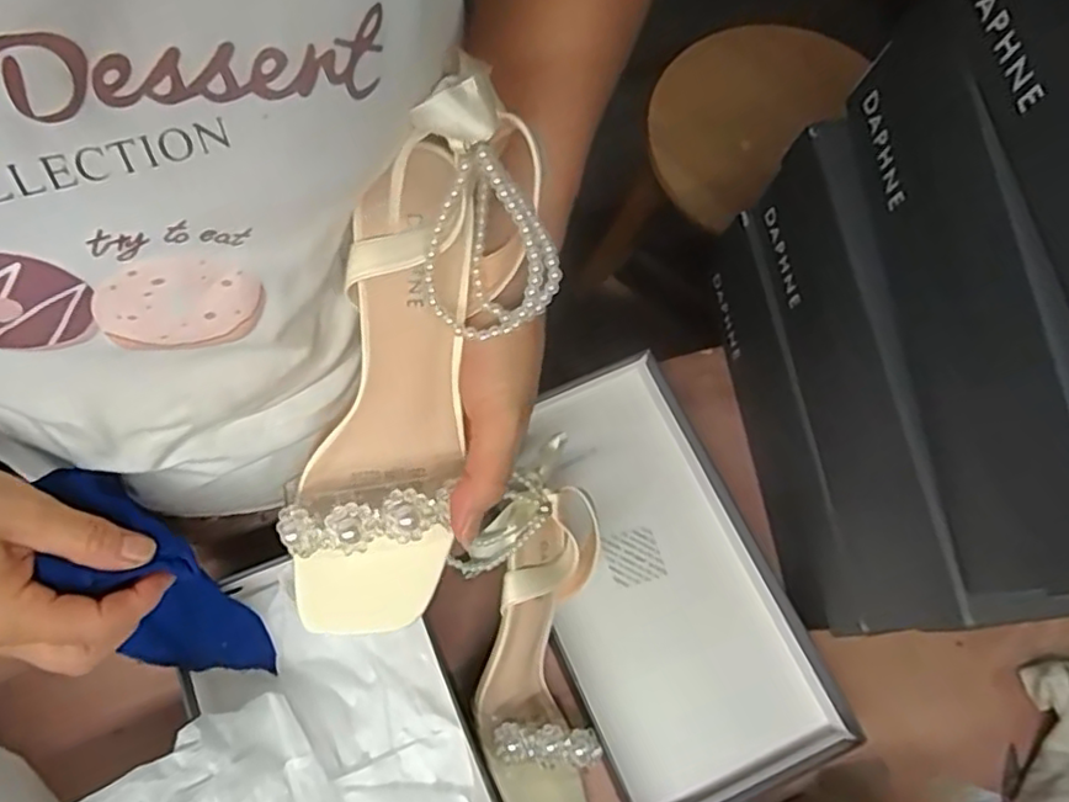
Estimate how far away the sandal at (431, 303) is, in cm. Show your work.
Opposite edges: (512, 113), (305, 628)
True span ≈ 23.2 cm
Span in the image = √((512 − 305)² + (628 − 113)²) = 555 px
Focal length ≈ 760 px
Distance from the camera = focal length × true span ÷ span in the image = 760 × 23.2 ÷ 555 = 31.8 cm
